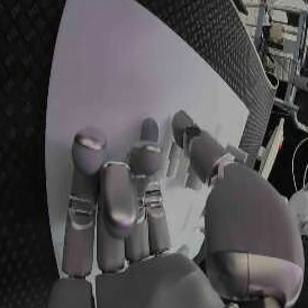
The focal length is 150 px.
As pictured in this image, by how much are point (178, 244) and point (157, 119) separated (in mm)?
229

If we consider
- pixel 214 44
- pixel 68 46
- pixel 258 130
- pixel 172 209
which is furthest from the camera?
pixel 258 130

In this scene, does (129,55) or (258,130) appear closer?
(129,55)

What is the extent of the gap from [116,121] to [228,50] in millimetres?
191

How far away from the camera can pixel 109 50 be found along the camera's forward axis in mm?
99

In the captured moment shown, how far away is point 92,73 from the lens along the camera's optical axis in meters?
0.098

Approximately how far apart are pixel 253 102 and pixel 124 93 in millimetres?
363

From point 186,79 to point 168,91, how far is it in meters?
0.027

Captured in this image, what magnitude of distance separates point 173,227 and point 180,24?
0.236 metres

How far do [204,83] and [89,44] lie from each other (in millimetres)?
136

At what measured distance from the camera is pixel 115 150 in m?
0.129

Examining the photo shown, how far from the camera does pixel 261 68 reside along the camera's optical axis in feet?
1.019

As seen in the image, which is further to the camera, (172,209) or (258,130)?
(258,130)

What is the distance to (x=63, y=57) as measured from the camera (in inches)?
3.22

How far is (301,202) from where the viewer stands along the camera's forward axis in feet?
0.895

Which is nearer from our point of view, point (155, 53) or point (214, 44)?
point (155, 53)

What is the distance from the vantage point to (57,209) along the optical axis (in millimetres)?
109

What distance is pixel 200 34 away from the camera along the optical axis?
0.148m

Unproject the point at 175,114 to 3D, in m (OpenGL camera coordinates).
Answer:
(0.023, 0.034, -0.155)

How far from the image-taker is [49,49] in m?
0.075

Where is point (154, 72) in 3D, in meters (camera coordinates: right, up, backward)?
(0.000, 0.058, -0.128)

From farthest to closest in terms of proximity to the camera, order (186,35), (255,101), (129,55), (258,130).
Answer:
(258,130), (255,101), (186,35), (129,55)

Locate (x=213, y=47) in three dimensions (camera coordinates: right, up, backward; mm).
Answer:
(73, 112, -169)
